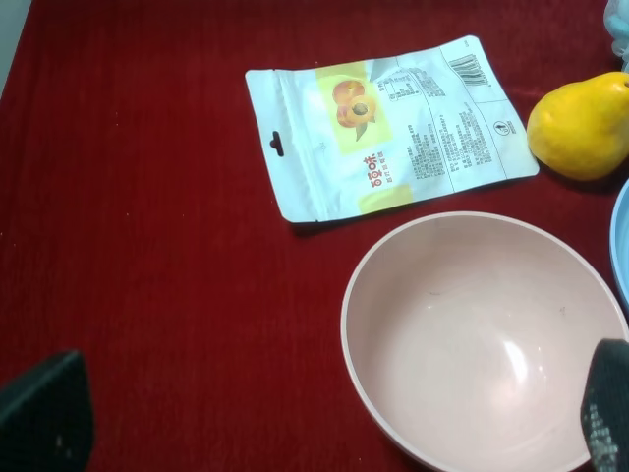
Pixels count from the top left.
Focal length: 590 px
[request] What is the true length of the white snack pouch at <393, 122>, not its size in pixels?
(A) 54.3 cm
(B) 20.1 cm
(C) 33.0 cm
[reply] B
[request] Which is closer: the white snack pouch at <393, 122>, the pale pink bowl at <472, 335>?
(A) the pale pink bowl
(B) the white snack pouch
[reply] A
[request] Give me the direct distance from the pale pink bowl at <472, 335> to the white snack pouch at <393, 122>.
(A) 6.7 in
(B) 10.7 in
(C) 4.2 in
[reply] A
